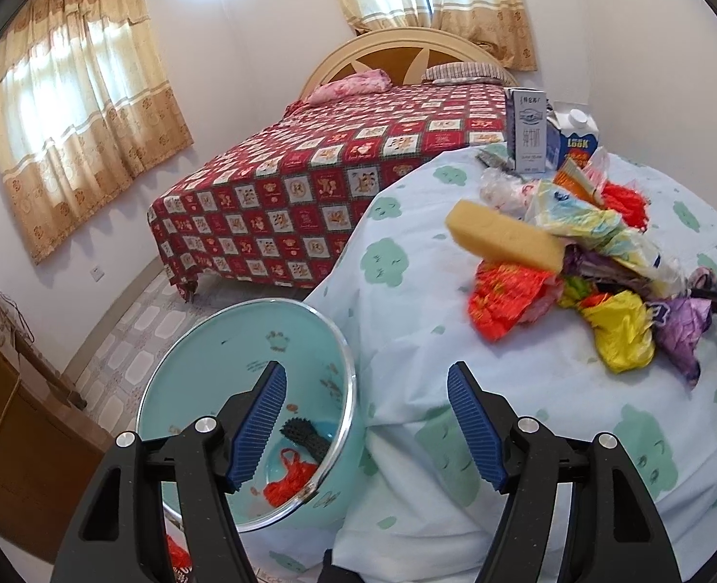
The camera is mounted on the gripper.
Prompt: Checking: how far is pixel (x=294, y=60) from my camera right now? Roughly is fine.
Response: 2.12 metres

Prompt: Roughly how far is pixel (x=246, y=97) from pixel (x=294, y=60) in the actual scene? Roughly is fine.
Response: 0.62 metres

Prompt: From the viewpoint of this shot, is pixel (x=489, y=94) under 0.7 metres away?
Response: no

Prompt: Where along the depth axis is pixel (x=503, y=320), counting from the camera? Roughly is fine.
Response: 0.17 metres

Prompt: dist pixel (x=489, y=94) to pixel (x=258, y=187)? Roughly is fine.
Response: 1.17 metres

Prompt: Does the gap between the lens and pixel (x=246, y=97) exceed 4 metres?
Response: no

